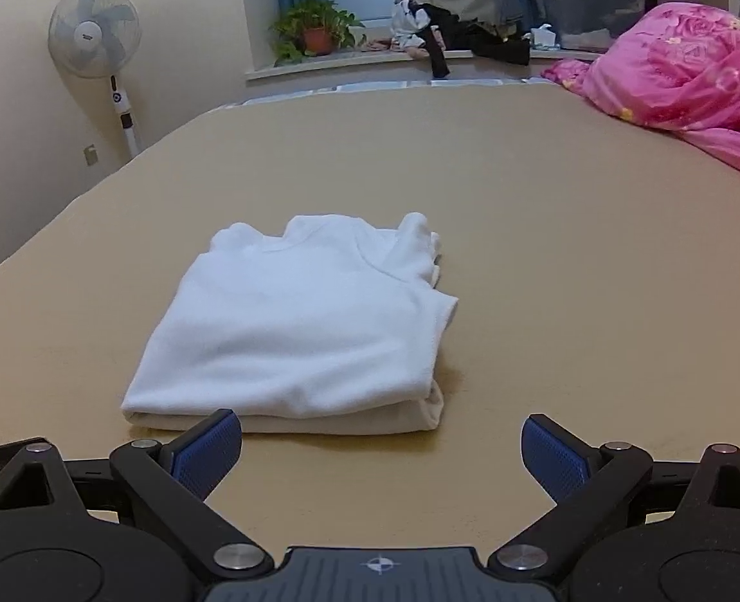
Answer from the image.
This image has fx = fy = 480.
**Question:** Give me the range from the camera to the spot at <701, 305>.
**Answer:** 37.8 centimeters

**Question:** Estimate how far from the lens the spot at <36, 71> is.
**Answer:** 144.5 centimeters

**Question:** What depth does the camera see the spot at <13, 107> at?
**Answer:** 137.9 centimeters

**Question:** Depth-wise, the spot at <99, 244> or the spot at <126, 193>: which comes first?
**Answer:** the spot at <99, 244>

